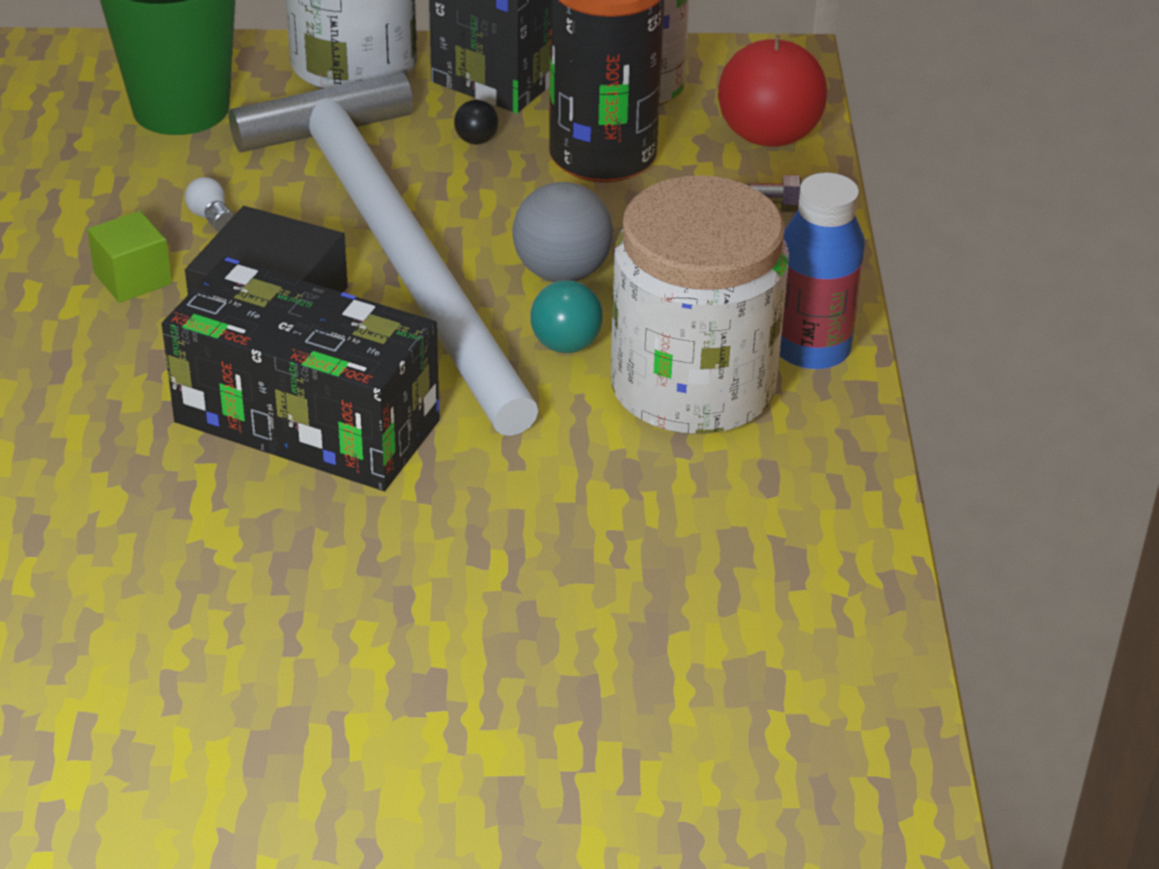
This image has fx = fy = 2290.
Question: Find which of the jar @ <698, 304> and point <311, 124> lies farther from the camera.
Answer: point <311, 124>

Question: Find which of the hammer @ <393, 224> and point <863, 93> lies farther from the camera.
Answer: point <863, 93>

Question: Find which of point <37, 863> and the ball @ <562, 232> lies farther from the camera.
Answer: the ball @ <562, 232>

